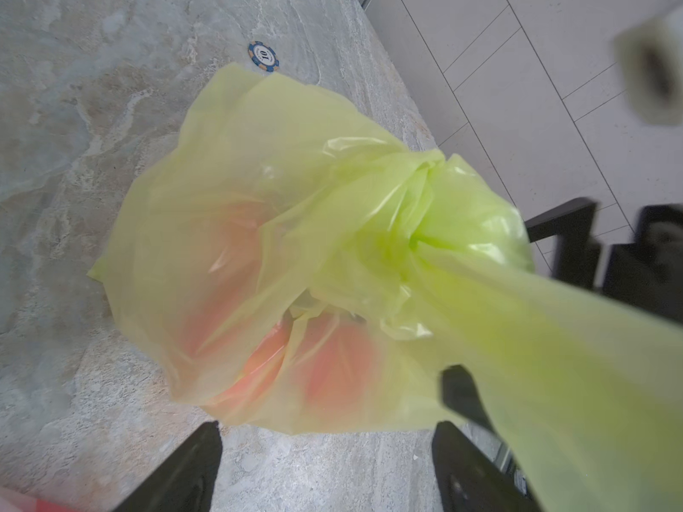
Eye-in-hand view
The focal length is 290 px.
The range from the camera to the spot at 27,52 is 22 centimeters.
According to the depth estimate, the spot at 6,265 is 17 centimeters from the camera.
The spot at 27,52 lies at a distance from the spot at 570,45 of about 64 centimeters.
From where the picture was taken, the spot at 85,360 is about 18 centimeters away.
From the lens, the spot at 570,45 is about 45 centimeters away.
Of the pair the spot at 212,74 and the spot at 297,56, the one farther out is the spot at 297,56.
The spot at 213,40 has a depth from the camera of 32 centimeters.
